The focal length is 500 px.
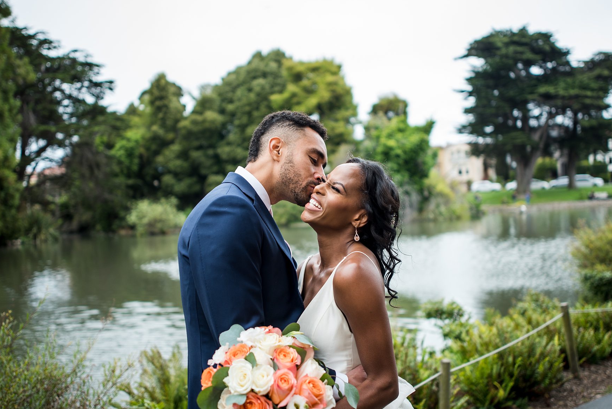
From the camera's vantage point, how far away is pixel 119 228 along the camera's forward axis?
3970cm

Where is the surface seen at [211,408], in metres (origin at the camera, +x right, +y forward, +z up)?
(-0.30, 1.64, -0.66)

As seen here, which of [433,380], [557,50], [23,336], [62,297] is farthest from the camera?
[557,50]

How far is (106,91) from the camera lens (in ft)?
117

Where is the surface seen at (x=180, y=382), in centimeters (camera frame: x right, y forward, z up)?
(-118, 479, -167)

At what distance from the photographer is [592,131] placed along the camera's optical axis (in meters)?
44.0

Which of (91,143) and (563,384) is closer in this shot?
(563,384)

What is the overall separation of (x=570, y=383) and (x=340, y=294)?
4779mm

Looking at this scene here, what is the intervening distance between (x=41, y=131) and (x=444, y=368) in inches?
1335

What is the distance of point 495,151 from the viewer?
46.0 meters

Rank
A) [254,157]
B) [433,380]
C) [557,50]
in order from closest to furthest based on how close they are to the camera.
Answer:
[254,157], [433,380], [557,50]

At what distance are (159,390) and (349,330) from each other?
3.44 metres

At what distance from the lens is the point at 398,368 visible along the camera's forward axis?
4.76m

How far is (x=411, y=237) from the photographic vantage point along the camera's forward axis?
26.8 m

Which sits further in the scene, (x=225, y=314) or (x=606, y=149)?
(x=606, y=149)

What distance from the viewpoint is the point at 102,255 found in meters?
23.8

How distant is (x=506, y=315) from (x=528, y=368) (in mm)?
6015

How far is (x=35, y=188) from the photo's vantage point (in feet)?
112

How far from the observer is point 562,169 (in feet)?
211

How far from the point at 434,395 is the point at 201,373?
10.9ft

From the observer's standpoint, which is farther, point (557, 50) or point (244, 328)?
point (557, 50)

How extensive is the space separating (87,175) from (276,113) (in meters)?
36.2

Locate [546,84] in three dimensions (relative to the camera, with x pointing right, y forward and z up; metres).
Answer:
(21.27, 43.74, 10.63)
